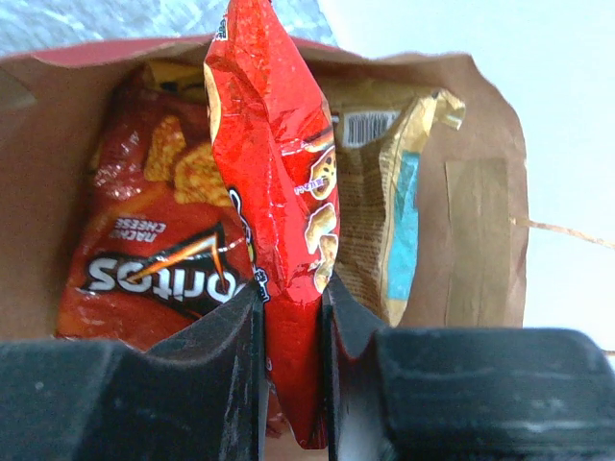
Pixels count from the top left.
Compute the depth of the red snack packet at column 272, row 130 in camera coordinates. 10.2 cm
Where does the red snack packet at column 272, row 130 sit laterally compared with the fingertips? 0.8 cm to the left
